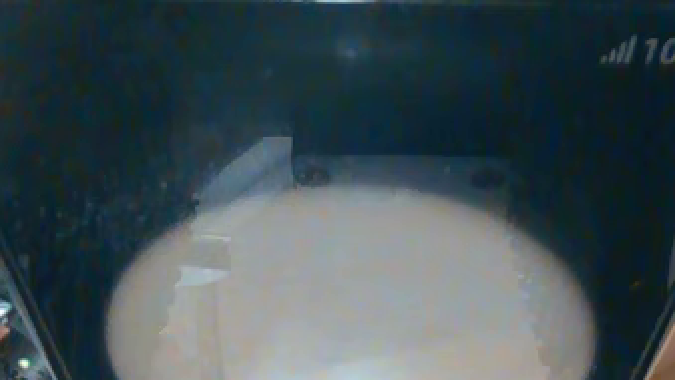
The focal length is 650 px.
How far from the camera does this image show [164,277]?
71 millimetres

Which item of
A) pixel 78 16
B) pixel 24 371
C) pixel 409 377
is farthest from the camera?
pixel 24 371

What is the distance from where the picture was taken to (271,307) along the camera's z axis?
7.2 centimetres

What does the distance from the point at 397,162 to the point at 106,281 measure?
0.035m

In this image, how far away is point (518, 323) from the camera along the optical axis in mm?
72

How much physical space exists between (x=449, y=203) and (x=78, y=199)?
3.7 centimetres

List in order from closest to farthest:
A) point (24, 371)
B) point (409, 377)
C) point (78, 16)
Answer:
point (78, 16) < point (409, 377) < point (24, 371)

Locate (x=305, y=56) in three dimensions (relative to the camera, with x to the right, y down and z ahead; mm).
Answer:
(-3, -11, 56)

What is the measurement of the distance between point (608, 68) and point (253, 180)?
34 millimetres

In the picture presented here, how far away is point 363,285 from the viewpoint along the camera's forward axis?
0.070 metres

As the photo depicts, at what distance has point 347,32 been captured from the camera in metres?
0.055

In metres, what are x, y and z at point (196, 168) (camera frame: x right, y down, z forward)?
(-0.014, -0.002, 0.063)

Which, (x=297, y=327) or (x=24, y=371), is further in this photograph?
(x=24, y=371)

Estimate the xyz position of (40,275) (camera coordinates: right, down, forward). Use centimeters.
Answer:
(-3.2, 0.9, 7.1)

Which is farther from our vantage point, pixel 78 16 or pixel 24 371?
pixel 24 371

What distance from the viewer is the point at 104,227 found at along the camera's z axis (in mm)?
68

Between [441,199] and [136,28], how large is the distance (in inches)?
1.26

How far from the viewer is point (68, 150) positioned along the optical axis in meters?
0.062

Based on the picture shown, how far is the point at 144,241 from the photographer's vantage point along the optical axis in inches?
2.71

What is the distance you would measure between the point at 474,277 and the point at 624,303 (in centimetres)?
1.7

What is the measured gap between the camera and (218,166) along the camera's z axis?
63mm

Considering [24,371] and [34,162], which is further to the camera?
[24,371]

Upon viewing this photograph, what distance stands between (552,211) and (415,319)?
2.0 centimetres
